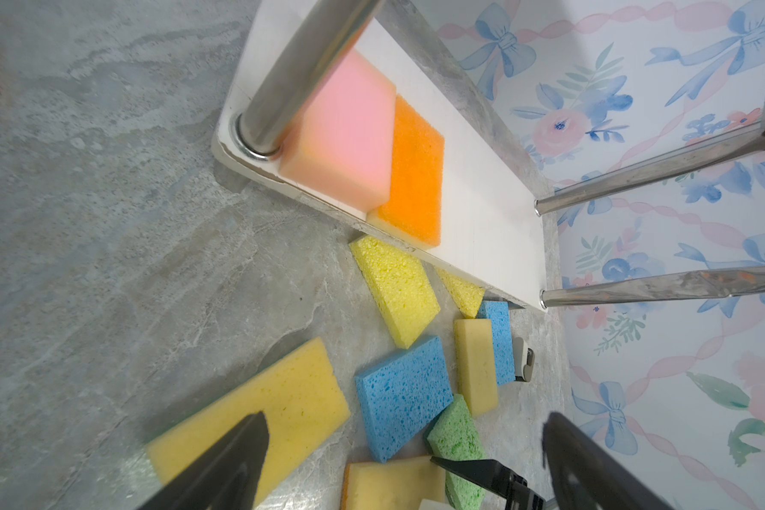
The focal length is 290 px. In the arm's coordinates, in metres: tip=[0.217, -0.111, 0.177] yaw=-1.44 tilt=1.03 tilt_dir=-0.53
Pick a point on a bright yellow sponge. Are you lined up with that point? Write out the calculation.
Bright yellow sponge: pixel (392, 270)
Going straight down, the gripper lands at: (252, 386)
Gap right in the image ~ 0.129 m
Gap up in the image ~ 0.098 m
Image right, in the arm's axes = (cos(yaw), sin(yaw)) = (cos(-1.44), sin(-1.44)) = (0.130, -0.991)
Image up, in the arm's axes = (-sin(yaw), cos(yaw)) = (0.991, 0.130)
Move = gap right * image right + gap up * image up = 0.129 * (0.130, -0.991) + 0.098 * (0.991, 0.130) = (0.114, -0.115) m
Target = tip + move = (0.217, -0.111) + (0.114, -0.115) = (0.331, -0.226) m
Distance to move = sqrt(0.114**2 + (-0.115)**2) = 0.162 m
Lined up (within 0.02 m)? 0.162 >= 0.02, so no
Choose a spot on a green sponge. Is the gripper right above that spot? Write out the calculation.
Green sponge: pixel (452, 437)
Going straight down, the gripper lands at: (252, 386)
Gap right in the image ~ 0.226 m
Gap up in the image ~ -0.071 m
Image right, in the arm's axes = (cos(yaw), sin(yaw)) = (cos(-1.44), sin(-1.44)) = (0.130, -0.991)
Image up, in the arm's axes = (-sin(yaw), cos(yaw)) = (0.991, 0.130)
Move = gap right * image right + gap up * image up = 0.226 * (0.130, -0.991) + (-0.071) * (0.991, 0.130) = (-0.041, -0.233) m
Target = tip + move = (0.217, -0.111) + (-0.041, -0.233) = (0.176, -0.344) m
Distance to move = sqrt((-0.041)**2 + (-0.233)**2) = 0.237 m
Lined up (within 0.02 m)? 0.237 >= 0.02, so no
